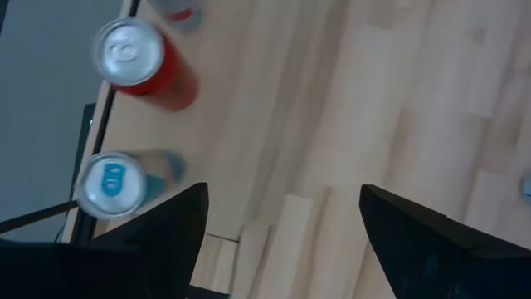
Operator: Left/right offset of the red can at pixel (138, 58) with respect to the end effector? No need to be exact.
Robot: My estimate is 11 cm left.
Operator: Along the approach vector, what's the offset from the TCP to the red can at pixel (138, 58)? No need to be exact.
Robot: Close to 13 cm.
Operator: in gripper-cam coordinates, is the red can at pixel (138, 58) an up move or a down move?
Robot: Up.
